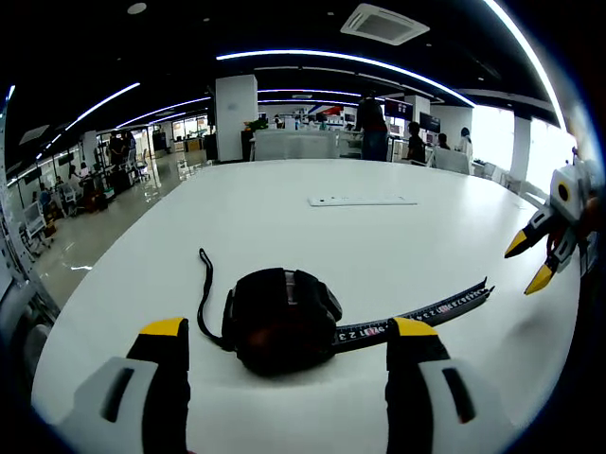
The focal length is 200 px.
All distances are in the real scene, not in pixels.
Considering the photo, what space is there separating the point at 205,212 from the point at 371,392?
1.454 ft

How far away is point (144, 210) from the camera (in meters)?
2.220

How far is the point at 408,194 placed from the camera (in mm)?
534

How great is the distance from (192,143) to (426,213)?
6.111 meters

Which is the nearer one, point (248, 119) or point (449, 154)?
point (449, 154)

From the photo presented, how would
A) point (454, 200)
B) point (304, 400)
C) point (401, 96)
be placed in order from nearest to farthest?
point (304, 400) < point (454, 200) < point (401, 96)

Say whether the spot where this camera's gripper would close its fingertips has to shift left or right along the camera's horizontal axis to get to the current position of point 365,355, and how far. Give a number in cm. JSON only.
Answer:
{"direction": "right", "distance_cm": 6.0}

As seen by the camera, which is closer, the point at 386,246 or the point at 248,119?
the point at 386,246

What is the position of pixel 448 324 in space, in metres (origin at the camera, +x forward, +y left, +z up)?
(0.160, -0.175, -0.108)

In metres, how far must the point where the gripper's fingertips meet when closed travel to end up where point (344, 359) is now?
0.078

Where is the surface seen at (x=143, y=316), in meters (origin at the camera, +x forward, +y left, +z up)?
(0.173, 0.185, -0.104)

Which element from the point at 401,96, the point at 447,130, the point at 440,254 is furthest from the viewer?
the point at 401,96

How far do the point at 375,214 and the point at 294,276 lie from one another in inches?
12.99

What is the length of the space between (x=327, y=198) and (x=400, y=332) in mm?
424

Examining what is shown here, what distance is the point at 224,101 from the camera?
13.771 ft

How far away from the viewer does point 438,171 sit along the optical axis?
0.968 m

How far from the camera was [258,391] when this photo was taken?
123mm

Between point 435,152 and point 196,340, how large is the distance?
157.8 centimetres

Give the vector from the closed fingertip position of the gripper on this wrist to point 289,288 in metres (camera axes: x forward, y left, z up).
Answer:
(0.008, 0.008, 0.022)

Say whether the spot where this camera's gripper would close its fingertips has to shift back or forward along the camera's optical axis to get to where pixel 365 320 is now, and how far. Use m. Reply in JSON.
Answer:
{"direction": "forward", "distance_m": 0.071}

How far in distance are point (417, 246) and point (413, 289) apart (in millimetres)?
113

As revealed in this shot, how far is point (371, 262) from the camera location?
0.269 m

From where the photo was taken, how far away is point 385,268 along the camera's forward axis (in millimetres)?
257

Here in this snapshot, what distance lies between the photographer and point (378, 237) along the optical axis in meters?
0.326

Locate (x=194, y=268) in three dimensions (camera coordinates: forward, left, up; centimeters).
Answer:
(25.8, 14.6, -5.3)

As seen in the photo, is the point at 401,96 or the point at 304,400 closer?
the point at 304,400

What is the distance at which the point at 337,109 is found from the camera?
520.6cm
